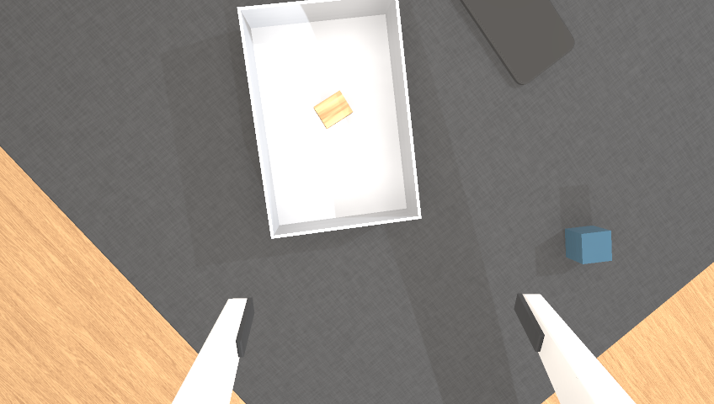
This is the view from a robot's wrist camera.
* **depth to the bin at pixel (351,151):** 46.2 centimeters
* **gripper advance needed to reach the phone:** 35.3 centimeters
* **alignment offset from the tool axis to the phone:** right: 16.8 centimeters; up: 4.1 centimeters
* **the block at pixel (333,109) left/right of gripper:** left
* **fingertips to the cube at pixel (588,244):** 37.9 centimeters
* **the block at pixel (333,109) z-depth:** 43.7 centimeters
